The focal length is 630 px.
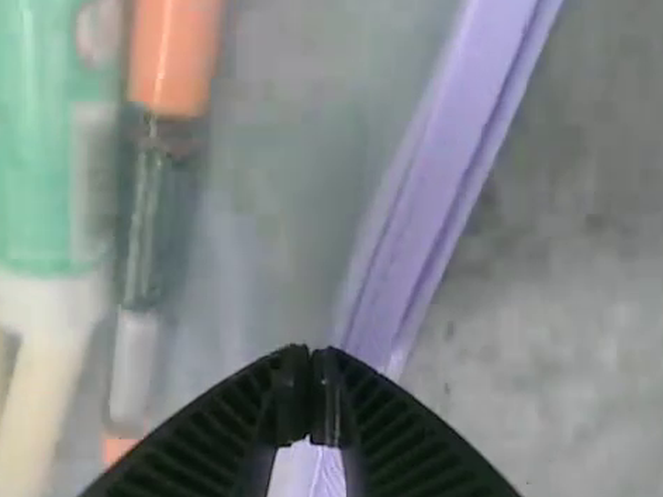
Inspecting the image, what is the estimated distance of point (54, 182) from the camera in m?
0.108

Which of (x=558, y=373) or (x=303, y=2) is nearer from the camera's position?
(x=303, y=2)

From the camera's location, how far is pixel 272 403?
0.362 feet

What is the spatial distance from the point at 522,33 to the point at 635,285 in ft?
0.200

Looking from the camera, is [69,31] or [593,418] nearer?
[69,31]

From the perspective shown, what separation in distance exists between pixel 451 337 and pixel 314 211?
0.144 ft

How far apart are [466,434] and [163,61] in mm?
112

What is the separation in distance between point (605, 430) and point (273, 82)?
11.8 cm

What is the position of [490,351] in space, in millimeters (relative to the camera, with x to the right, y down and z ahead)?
(36, 23, 143)

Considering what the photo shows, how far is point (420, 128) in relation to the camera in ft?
0.373

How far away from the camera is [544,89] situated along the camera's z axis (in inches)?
4.29

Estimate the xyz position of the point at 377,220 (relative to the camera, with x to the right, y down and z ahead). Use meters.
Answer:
(0.009, -0.005, 0.122)

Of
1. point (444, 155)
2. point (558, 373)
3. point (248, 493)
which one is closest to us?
point (248, 493)

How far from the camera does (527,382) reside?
0.148 meters

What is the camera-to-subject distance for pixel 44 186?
4.24 inches

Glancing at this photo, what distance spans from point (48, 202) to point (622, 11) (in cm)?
10.0

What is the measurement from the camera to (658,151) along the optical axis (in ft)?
0.377

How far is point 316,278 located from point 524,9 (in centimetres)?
6.3

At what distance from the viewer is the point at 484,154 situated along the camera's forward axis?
11.6cm

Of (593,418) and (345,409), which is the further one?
(593,418)

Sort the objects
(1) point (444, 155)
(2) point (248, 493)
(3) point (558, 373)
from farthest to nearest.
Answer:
(3) point (558, 373), (1) point (444, 155), (2) point (248, 493)

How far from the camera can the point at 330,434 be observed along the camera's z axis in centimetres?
11.3

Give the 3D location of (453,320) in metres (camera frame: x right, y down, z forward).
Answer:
(0.027, 0.016, 0.138)
